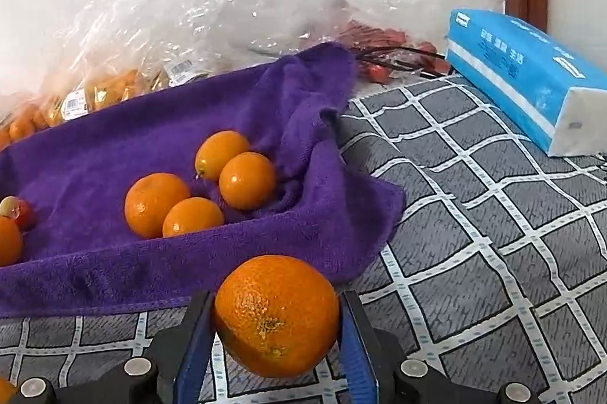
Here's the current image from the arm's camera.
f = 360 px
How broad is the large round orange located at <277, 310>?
3.9 cm.
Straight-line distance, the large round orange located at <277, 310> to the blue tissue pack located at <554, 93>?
21.1 cm.
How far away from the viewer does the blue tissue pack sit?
16.5 cm.
